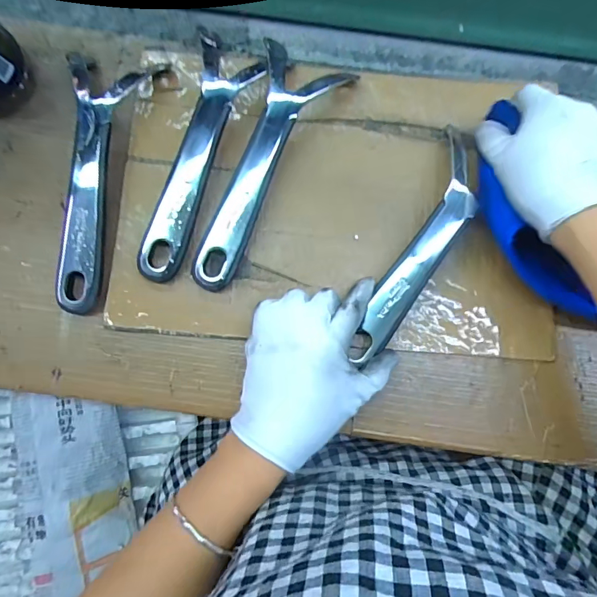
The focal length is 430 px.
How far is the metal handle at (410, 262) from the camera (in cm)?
34.3
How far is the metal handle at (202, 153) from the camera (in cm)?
35.2
